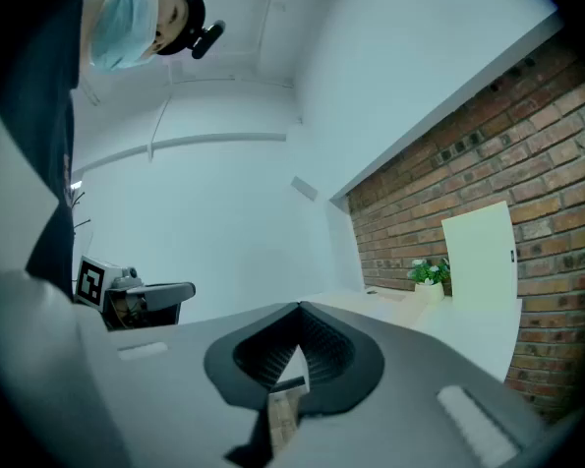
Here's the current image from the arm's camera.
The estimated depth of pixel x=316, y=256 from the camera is 105.7 cm.
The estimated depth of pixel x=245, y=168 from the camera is 110.3 cm.
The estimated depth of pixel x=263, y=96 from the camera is 122.1 cm.
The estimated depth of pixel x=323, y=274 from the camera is 101.4 cm.
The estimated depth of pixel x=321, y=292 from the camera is 99.5 cm.
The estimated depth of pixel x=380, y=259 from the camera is 79.8 cm.
